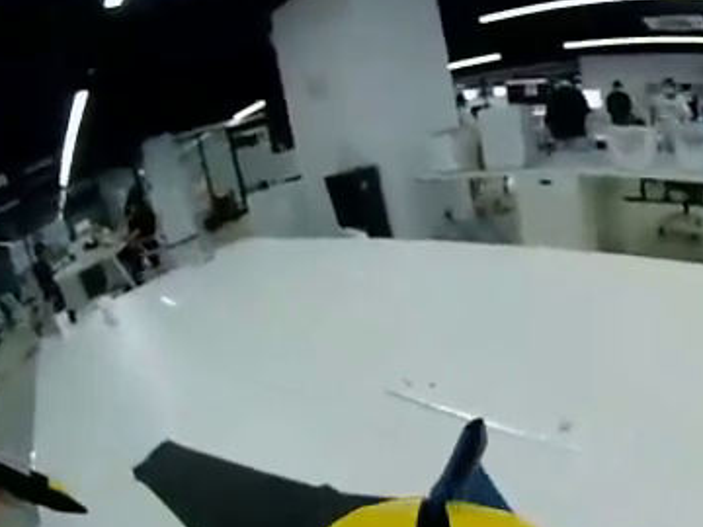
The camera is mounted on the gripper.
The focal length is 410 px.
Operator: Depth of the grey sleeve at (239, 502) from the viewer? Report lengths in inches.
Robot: 16.4
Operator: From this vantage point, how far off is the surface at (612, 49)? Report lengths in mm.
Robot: 4567
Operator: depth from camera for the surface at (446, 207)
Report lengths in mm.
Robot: 3260
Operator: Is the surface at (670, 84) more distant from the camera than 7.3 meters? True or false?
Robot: False.
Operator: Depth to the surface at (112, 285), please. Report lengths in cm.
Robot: 493.7
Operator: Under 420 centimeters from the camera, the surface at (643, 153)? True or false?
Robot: True.
